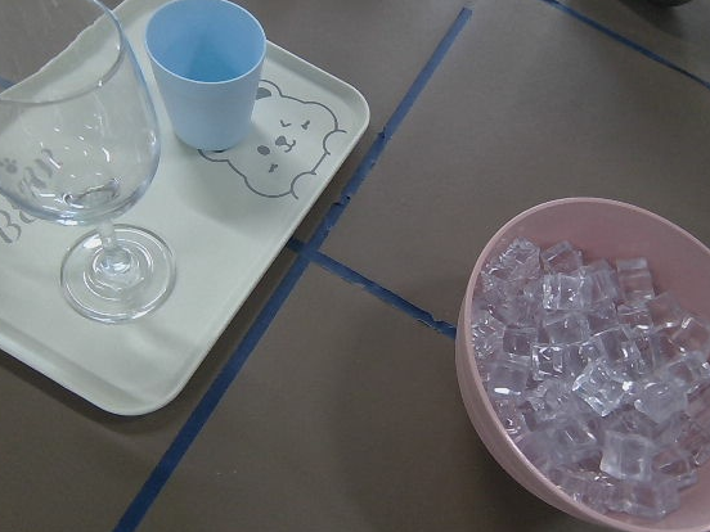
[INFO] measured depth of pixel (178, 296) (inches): 15.6
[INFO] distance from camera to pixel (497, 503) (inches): 14.7
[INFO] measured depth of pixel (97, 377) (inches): 14.3
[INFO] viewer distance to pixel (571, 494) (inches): 13.1
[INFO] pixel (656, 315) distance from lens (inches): 15.6
